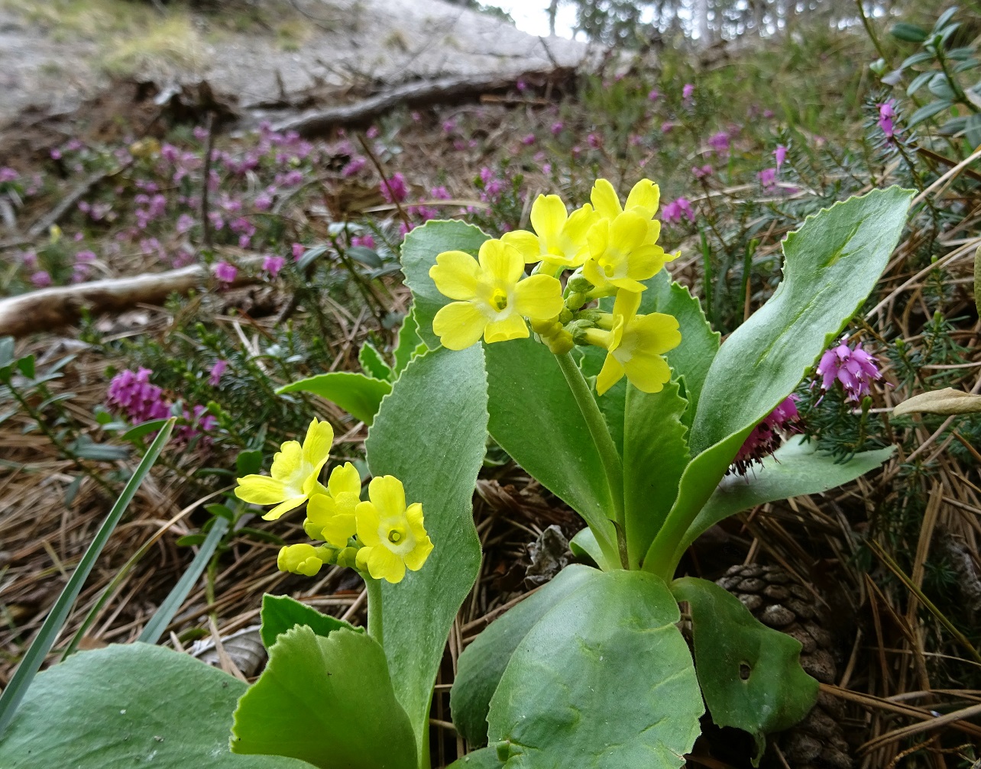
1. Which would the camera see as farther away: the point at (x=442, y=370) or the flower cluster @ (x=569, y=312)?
point at (x=442, y=370)
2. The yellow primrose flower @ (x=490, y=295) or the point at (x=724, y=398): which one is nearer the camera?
yellow primrose flower @ (x=490, y=295)
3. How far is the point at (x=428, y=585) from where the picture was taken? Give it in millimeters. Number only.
176
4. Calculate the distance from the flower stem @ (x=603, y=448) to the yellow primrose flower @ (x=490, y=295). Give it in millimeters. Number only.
47
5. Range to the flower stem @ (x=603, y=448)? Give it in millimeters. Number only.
177
